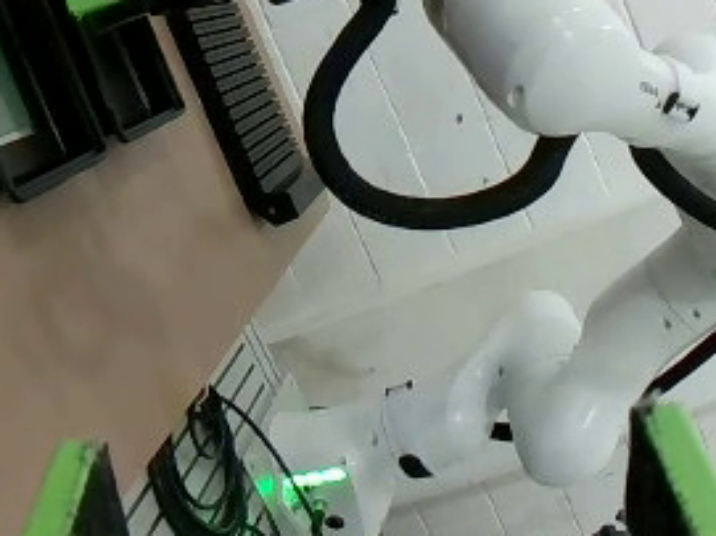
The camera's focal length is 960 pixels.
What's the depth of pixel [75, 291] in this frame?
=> 2.0 feet.
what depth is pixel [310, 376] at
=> 7.6 feet.
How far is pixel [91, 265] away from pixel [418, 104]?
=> 5.2 feet.
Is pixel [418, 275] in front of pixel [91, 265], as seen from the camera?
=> No.
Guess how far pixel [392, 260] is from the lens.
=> 7.4 feet.
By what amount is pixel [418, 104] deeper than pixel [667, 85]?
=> 5.2 feet.
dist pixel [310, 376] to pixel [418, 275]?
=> 1.2 feet.
